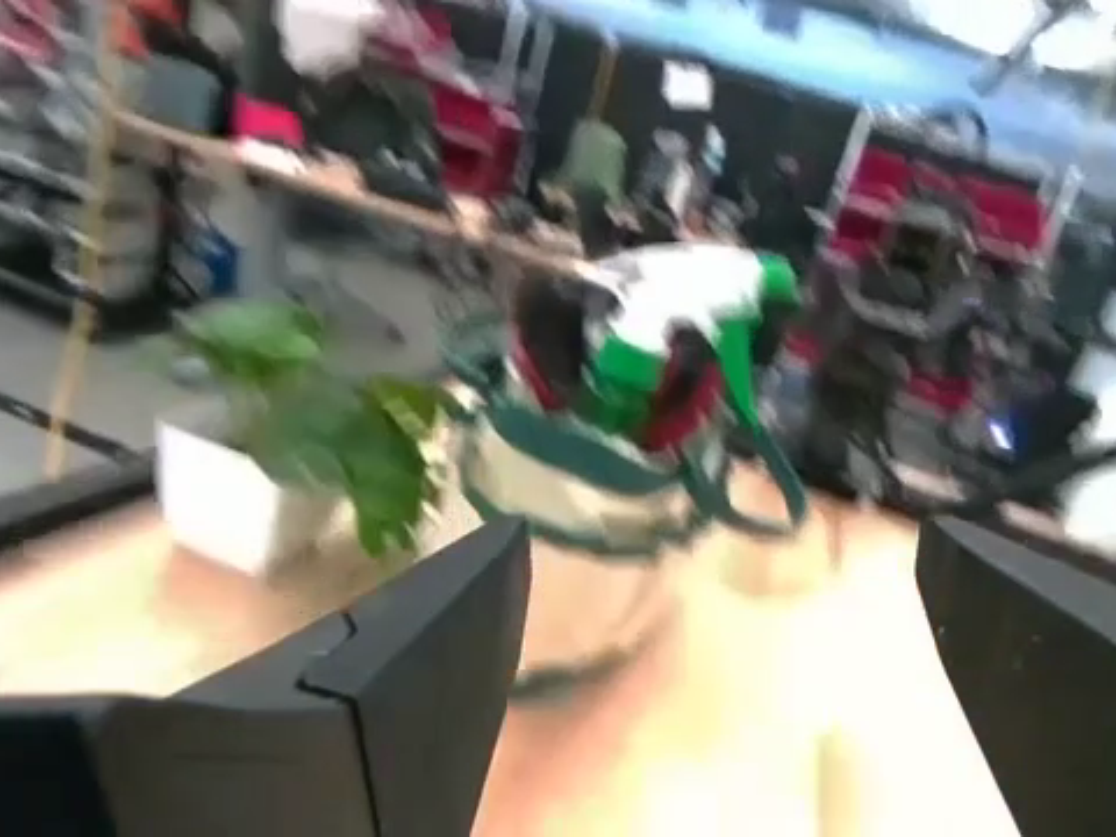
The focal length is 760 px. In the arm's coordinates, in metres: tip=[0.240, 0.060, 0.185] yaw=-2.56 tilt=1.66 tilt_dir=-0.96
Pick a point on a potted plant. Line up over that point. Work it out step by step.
Potted plant: at (317, 442)
Going straight down, the gripper lands: below the picture
Offset right in the picture ≈ -0.142 m
Offset up in the picture ≈ 0.218 m
Picture right, in the arm's axes = (cos(yaw), sin(yaw)) = (cos(-2.56), sin(-2.56)) = (-0.836, -0.549)
Picture up, in the arm's axes = (-sin(yaw), cos(yaw)) = (0.549, -0.836)
Move = offset right * picture right + offset up * picture up = -0.142 * (-0.836, -0.549) + 0.218 * (0.549, -0.836) = (0.238, -0.104) m
Target = tip + move = (0.240, 0.060) + (0.238, -0.104) = (0.478, -0.044) m
Length of the move = sqrt(0.238^2 + (-0.104)^2) = 0.260 m
Lined up to begin with (within 0.02 m)? 0.260 >= 0.02, so no
